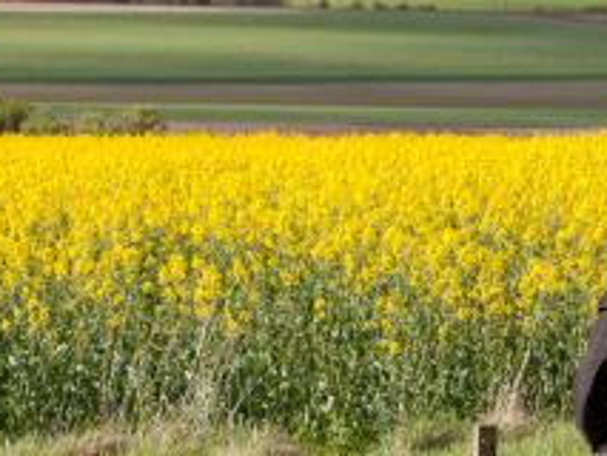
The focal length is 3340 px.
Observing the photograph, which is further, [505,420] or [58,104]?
[58,104]

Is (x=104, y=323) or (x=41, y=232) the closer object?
(x=104, y=323)

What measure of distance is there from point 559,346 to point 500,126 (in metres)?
41.9

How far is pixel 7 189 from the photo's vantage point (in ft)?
59.4

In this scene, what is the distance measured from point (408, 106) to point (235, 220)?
4804 cm

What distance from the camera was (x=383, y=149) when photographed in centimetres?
2382

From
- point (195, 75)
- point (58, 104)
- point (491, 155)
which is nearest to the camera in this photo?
point (491, 155)

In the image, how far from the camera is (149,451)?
1173 centimetres

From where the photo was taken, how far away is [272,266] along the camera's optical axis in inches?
547

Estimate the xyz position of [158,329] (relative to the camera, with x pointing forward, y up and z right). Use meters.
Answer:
(13.04, -0.39, -0.56)

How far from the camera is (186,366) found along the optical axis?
42.7 feet

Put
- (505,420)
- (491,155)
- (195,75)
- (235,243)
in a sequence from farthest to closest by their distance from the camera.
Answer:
(195,75)
(491,155)
(235,243)
(505,420)

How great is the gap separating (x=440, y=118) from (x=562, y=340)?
150 ft

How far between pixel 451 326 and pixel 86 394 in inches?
57.2

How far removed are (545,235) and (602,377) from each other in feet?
26.0

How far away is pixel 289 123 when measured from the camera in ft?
180

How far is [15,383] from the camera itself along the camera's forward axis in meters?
13.0

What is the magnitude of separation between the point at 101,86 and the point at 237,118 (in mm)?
13790

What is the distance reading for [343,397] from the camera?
1293 centimetres

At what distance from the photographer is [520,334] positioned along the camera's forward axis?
13246 mm

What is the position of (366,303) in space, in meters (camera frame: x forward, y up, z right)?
(13.25, -0.30, 0.25)

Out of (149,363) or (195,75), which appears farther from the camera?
(195,75)

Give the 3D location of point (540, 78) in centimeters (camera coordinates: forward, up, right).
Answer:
(7351, 330, 521)
